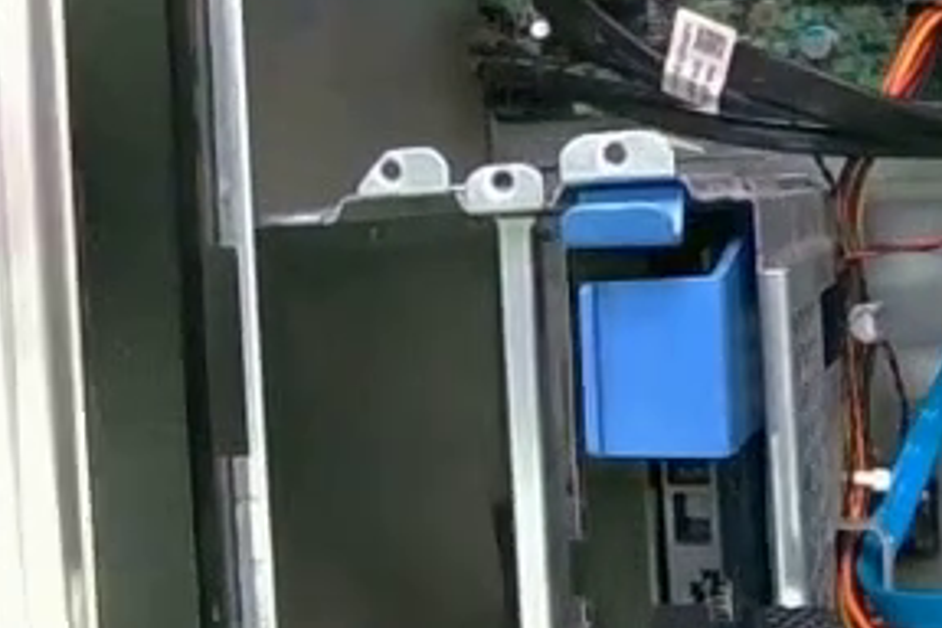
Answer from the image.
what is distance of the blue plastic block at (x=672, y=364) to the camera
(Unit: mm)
190 millimeters from the camera.

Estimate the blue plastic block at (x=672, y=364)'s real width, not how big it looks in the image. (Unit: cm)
2.8 centimeters

